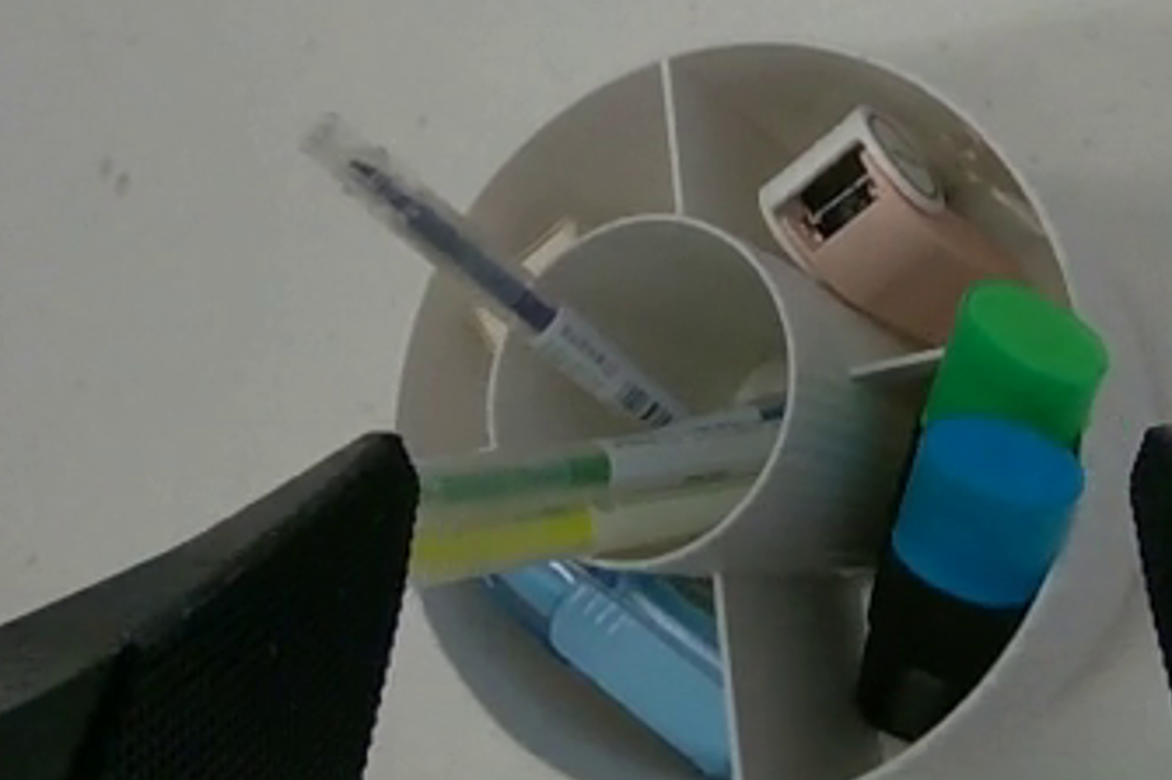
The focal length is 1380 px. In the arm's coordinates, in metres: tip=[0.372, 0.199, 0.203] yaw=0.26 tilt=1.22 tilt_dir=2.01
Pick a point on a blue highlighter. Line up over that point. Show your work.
Blue highlighter: at (988, 505)
Going straight down, the gripper lands at: (1006, 521)
Offset right in the image ≈ -0.003 m
Offset up in the image ≈ 0.002 m
Image right, in the arm's axes = (cos(yaw), sin(yaw)) = (cos(0.26), sin(0.26)) = (0.966, 0.257)
Image up, in the arm's axes = (-sin(yaw), cos(yaw)) = (-0.257, 0.966)
Move = offset right × image right + offset up × image up = -0.003 × (0.966, 0.257) + 0.002 × (-0.257, 0.966) = (-0.003, 0.001) m
New position = tip + move = (0.372, 0.199) + (-0.003, 0.001) = (0.369, 0.200) m
Distance to move = √((-0.003)² + 0.001²) = 0.003 m
Lined up before the move (within 0.02 m)? 0.003 < 0.02, so yes
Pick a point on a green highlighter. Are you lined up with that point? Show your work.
Green highlighter: at (1026, 365)
Going straight down, the gripper lands at: (1006, 521)
Offset right in the image ≈ 0.005 m
Offset up in the image ≈ 0.024 m
Image right, in the arm's axes = (cos(yaw), sin(yaw)) = (cos(0.26), sin(0.26)) = (0.966, 0.257)
Image up, in the arm's axes = (-sin(yaw), cos(yaw)) = (-0.257, 0.966)
Move = offset right × image right + offset up × image up = 0.005 × (0.966, 0.257) + 0.024 × (-0.257, 0.966) = (-0.001, 0.024) m
New position = tip + move = (0.372, 0.199) + (-0.001, 0.024) = (0.371, 0.223) m
Distance to move = √((-0.001)² + 0.024²) = 0.024 m
Lined up (within 0.02 m)? 0.024 ≥ 0.02, so no
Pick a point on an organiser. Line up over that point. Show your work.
Organiser: at (676, 148)
Going straight down, the gripper lands at: (1006, 521)
Offset right in the image ≈ -0.065 m
Offset up in the image ≈ 0.077 m
Image right, in the arm's axes = (cos(yaw), sin(yaw)) = (cos(0.26), sin(0.26)) = (0.966, 0.257)
Image up, in the arm's axes = (-sin(yaw), cos(yaw)) = (-0.257, 0.966)
Move = offset right × image right + offset up × image up = -0.065 × (0.966, 0.257) + 0.077 × (-0.257, 0.966) = (-0.083, 0.058) m
New position = tip + move = (0.372, 0.199) + (-0.083, 0.058) = (0.289, 0.257) m
Distance to move = √((-0.083)² + 0.058²) = 0.101 m
Lined up before the move (within 0.02 m)? 0.101 ≥ 0.02, so no
